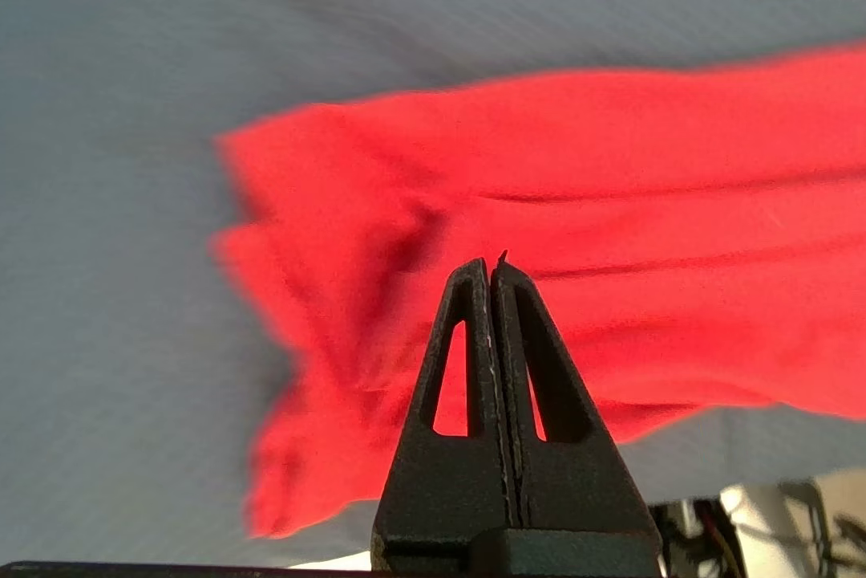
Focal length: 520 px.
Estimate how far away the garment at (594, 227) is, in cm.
22.3
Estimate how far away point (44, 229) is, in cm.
18.9
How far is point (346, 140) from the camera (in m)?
0.204
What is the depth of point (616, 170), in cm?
21.5
